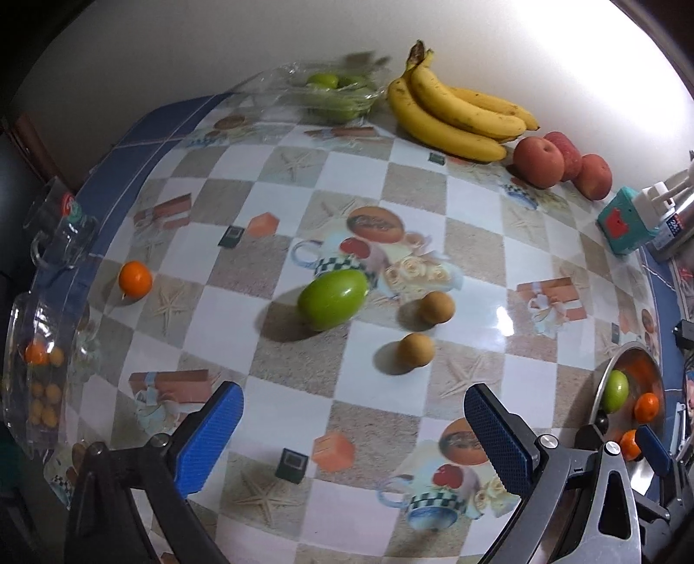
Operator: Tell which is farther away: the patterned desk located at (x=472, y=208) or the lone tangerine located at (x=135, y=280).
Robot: The patterned desk.
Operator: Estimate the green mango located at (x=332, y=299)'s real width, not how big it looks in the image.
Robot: 0.037 metres.
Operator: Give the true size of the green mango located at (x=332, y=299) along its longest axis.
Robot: 0.055 metres.
